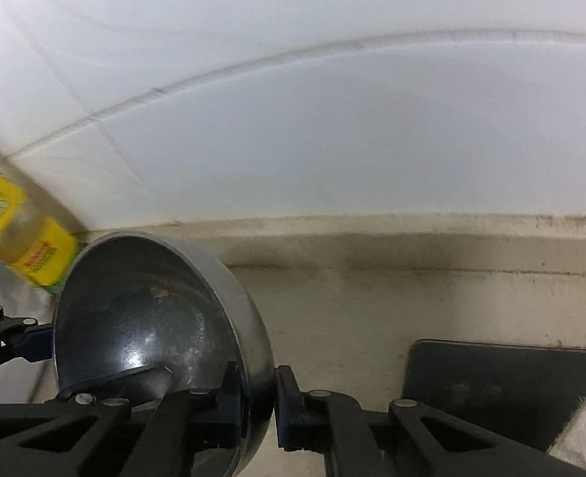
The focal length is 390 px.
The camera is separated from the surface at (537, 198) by 21.2 centimetres.
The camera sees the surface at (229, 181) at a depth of 28.3 centimetres.
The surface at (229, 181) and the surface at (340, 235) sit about 8.8 centimetres from each other.
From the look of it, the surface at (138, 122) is 25.5 centimetres from the camera.
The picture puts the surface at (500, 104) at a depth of 17.6 centimetres.
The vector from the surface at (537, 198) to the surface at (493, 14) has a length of 11.9 centimetres.
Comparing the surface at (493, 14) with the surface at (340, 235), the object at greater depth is the surface at (340, 235).
